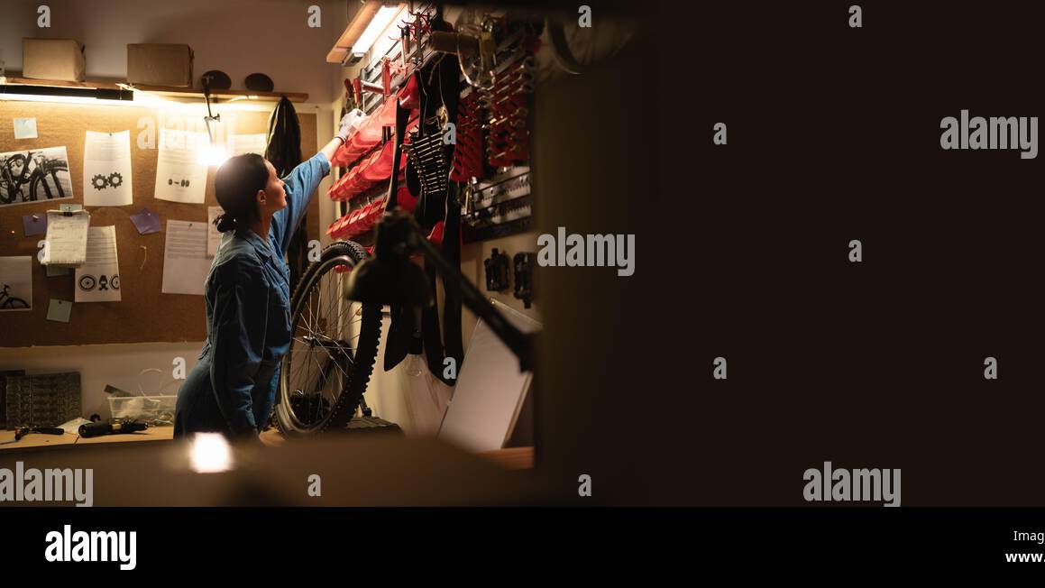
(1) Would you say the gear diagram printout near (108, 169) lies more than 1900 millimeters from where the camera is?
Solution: Yes
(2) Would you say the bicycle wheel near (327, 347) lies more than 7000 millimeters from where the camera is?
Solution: No
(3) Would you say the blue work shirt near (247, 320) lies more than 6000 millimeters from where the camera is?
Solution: No
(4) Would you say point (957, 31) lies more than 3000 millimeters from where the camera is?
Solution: No
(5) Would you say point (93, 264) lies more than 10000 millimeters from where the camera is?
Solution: No
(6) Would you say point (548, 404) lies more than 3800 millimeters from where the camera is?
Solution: No
